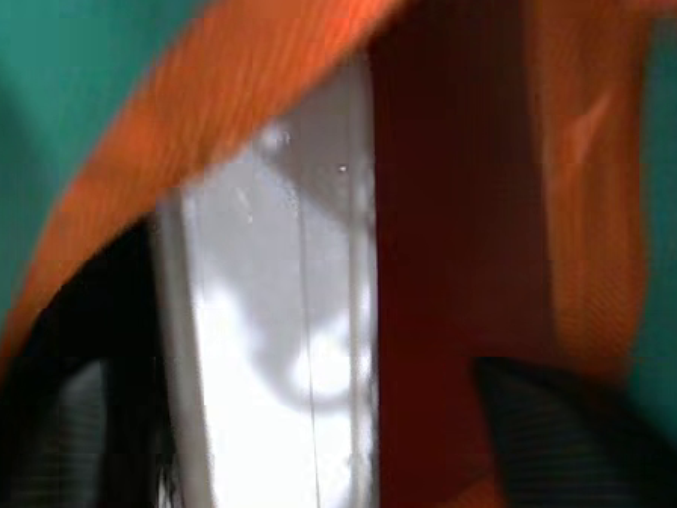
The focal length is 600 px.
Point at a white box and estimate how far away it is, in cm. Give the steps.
Pixel: (274, 346)
Edges: (163, 340), (377, 335)
Size in pixels = √((377 - 163)² + (340 - 335)²) = 214 px
Actual size ≈ 3.1 cm
Distance from the camera = focal length · actual size / size in pixels = 600 · 3.1 / 214 = 8.7 cm
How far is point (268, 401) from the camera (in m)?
0.085
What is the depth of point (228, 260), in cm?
7.8
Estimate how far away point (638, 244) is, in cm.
7.1
